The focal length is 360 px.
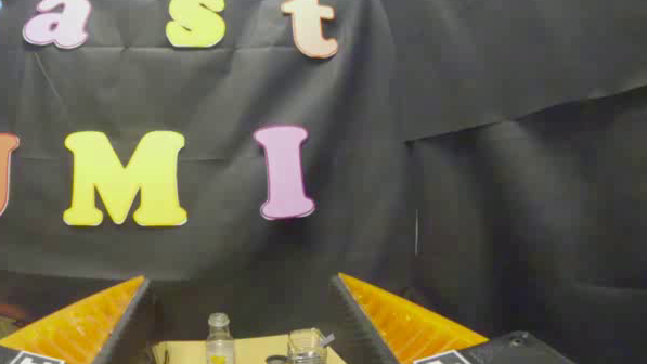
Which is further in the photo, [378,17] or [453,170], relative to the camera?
[378,17]

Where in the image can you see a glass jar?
[307, 352]

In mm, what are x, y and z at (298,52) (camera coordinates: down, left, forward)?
(-479, 66, 1067)

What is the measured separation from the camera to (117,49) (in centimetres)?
85.2

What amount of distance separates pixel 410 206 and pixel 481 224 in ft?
1.01

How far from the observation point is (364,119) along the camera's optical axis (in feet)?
3.66

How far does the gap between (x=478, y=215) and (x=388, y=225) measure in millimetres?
314

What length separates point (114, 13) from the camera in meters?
0.85

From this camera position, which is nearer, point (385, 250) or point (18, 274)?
point (18, 274)

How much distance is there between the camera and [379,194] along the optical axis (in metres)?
1.10

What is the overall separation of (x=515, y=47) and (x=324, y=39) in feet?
2.15

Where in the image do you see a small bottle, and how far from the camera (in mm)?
(219, 348), 596 mm

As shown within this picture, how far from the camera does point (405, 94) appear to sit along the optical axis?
1121mm

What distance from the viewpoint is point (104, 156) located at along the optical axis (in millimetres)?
820

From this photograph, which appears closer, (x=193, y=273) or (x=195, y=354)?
(x=195, y=354)

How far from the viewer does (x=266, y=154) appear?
0.99 m

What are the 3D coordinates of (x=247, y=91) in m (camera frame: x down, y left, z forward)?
(-0.307, 0.221, 0.987)

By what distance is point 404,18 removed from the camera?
1101 millimetres

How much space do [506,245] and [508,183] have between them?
0.551 ft
